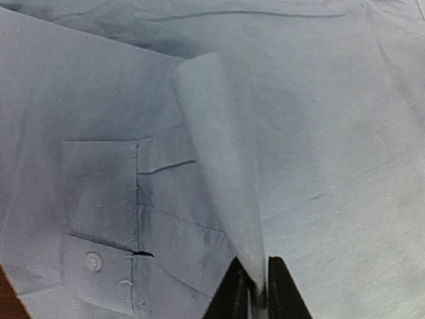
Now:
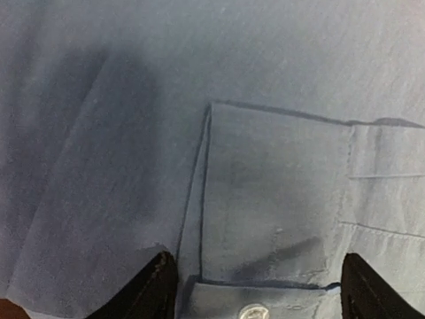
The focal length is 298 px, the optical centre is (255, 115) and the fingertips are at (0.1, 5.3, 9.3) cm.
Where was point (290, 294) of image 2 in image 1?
[114, 251]
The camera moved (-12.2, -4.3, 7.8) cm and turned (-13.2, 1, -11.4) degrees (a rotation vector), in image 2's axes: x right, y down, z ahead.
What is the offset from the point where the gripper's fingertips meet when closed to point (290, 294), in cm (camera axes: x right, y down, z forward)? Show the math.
In image 1: (114, 251)
Lens distortion: too large to triangulate
Estimated depth ≈ 10.7 cm
Right of the camera ≈ 1.5 cm
Down from the camera ≈ 7.3 cm
From the fingertips = (right, down, depth) − fingertips = (1.5, 7.3, 10.7) − (0.1, 5.3, 9.3) = (1.4, 2.0, 1.4) cm
Between the fingers? no
